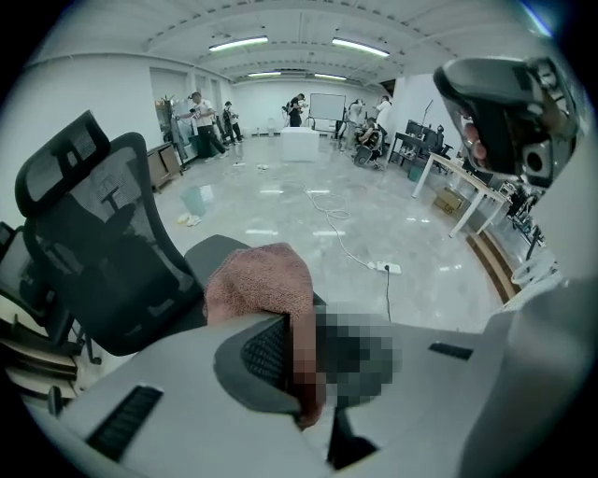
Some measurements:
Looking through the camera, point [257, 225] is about 1.31 m away.
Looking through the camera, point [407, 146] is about 2.77 m away.
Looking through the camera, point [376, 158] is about 2.66 m away.
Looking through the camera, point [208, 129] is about 2.50 m away.
